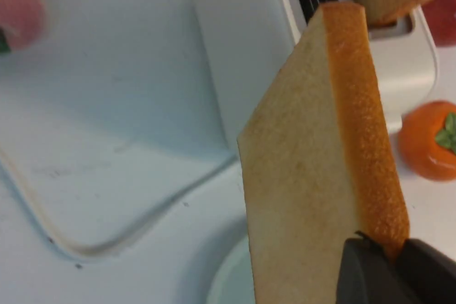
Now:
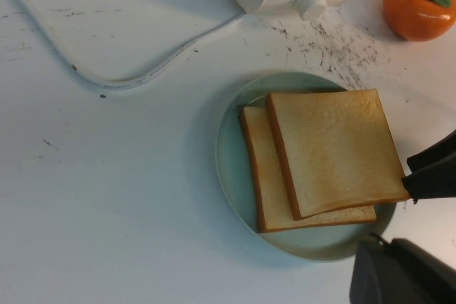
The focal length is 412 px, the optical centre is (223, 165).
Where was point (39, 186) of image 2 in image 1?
out of view
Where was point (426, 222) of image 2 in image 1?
out of view
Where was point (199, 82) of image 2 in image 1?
[185, 242]
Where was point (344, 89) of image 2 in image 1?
hidden
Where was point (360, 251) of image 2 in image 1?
on the gripper
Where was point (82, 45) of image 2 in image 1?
[64, 210]
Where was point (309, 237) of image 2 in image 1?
out of view
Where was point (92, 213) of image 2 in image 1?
out of view
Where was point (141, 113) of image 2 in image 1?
[119, 285]
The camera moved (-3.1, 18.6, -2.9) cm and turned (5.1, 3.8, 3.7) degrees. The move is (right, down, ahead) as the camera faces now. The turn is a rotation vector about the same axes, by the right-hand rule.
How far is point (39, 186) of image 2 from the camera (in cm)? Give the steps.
Same point in image 1: out of view, so can't triangulate
Estimated depth ≈ 31.9 cm
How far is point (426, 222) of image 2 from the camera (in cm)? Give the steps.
Same point in image 1: out of view, so can't triangulate
Estimated depth ≈ 42.0 cm
